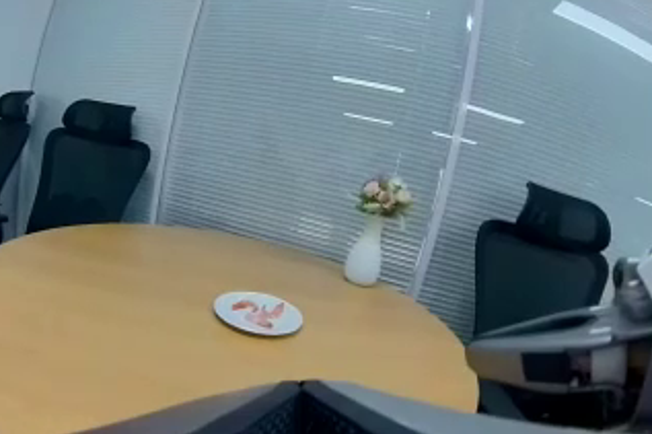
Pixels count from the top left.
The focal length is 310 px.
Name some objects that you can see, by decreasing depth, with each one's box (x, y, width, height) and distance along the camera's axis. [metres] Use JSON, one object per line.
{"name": "black office chair", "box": [27, 99, 123, 133], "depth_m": 1.146}
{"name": "white vase", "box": [343, 214, 40, 72], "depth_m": 0.819}
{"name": "black office chair", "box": [473, 183, 138, 243], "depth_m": 0.764}
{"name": "white plate", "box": [214, 290, 88, 47], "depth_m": 0.510}

